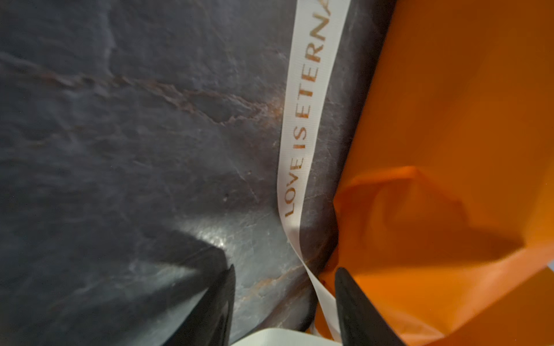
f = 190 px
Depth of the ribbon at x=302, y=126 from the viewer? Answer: 10.6 centimetres.
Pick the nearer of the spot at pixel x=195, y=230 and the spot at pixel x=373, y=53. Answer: The spot at pixel x=195, y=230.
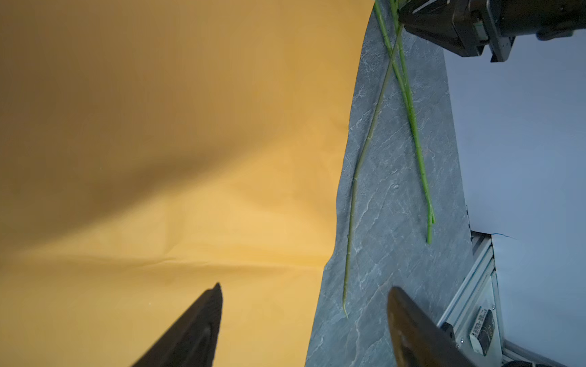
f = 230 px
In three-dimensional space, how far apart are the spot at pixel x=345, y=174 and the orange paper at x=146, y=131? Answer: 17.8 centimetres.
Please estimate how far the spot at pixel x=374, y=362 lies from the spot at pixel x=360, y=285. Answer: 9.8 centimetres.
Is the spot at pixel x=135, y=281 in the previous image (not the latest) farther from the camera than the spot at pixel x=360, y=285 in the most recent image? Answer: No.
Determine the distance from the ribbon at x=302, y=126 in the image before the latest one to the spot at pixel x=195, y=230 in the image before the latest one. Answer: 7.1 centimetres.
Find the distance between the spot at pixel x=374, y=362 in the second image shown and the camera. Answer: 28.0 centimetres.
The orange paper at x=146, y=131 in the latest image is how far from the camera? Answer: 14.4 centimetres.
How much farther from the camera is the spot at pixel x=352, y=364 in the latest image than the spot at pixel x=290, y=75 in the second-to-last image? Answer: 16.6 centimetres.
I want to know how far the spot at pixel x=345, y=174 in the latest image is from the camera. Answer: 24.0 centimetres.
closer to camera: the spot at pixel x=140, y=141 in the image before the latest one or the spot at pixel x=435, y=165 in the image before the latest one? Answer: The spot at pixel x=140, y=141 in the image before the latest one.
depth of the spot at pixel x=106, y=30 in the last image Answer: 13.0 centimetres.
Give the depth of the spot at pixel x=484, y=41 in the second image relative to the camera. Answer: 19.6 centimetres.
